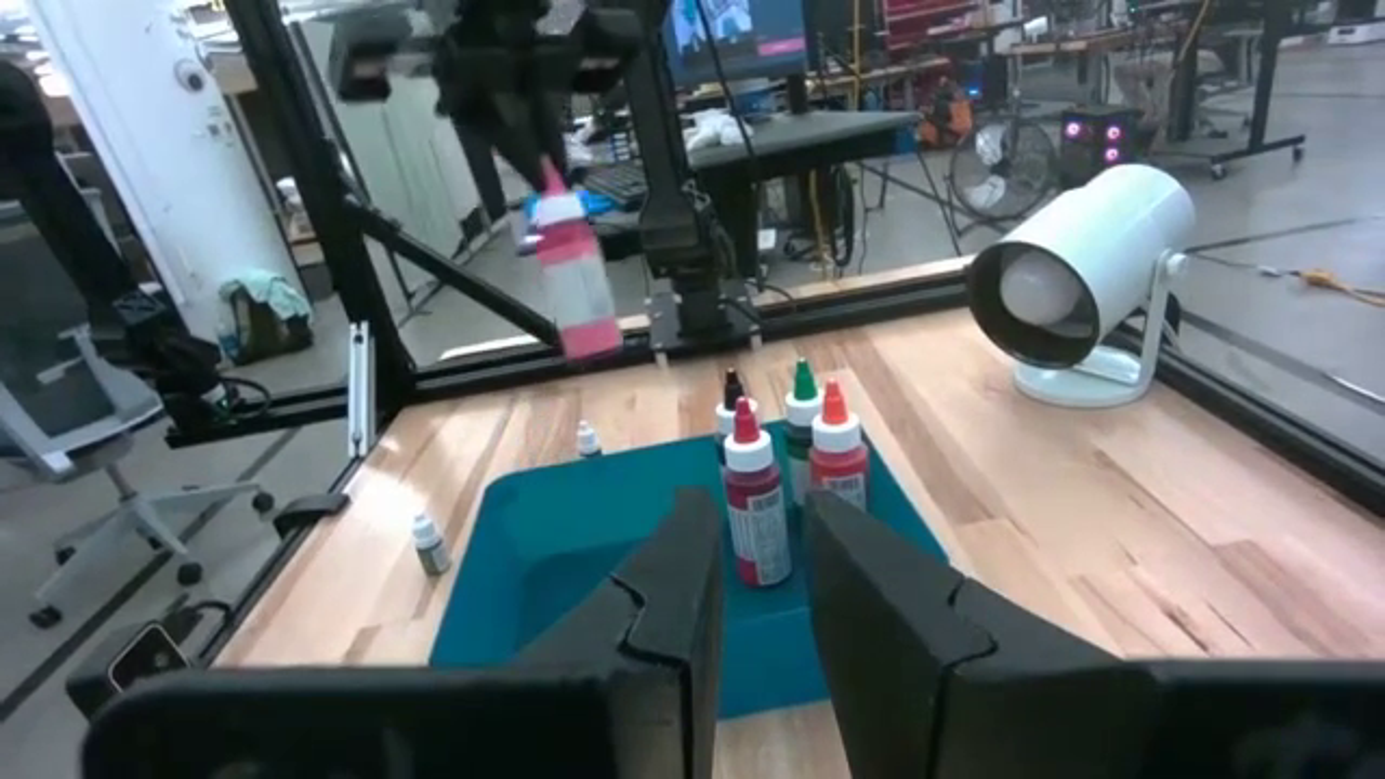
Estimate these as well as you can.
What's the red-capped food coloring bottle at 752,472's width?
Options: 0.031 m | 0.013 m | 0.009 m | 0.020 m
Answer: 0.031 m
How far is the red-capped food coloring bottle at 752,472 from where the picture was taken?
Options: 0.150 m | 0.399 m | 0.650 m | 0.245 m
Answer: 0.399 m
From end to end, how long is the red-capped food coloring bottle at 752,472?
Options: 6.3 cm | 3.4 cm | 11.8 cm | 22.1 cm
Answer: 11.8 cm
